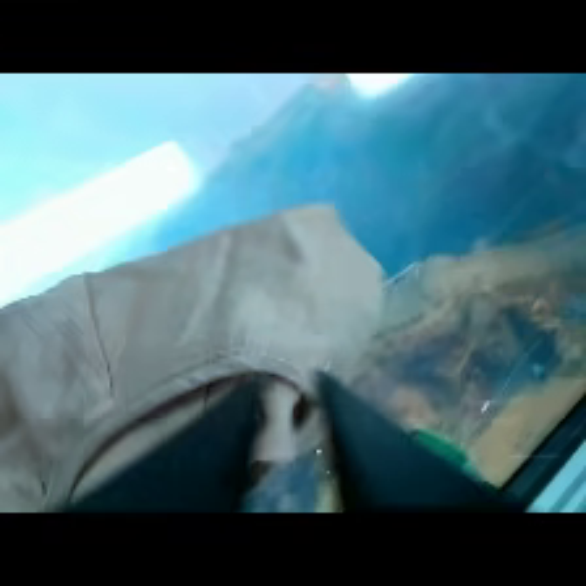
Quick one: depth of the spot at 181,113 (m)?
0.472

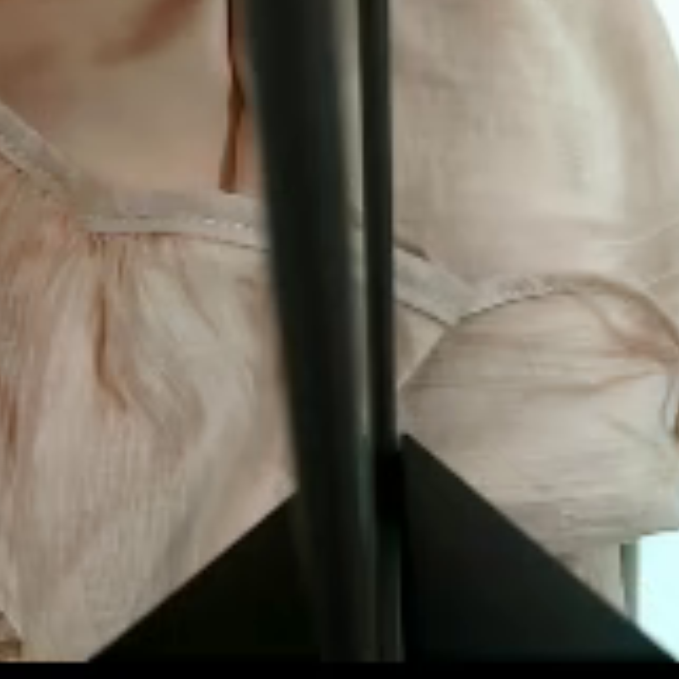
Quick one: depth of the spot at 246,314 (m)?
0.192

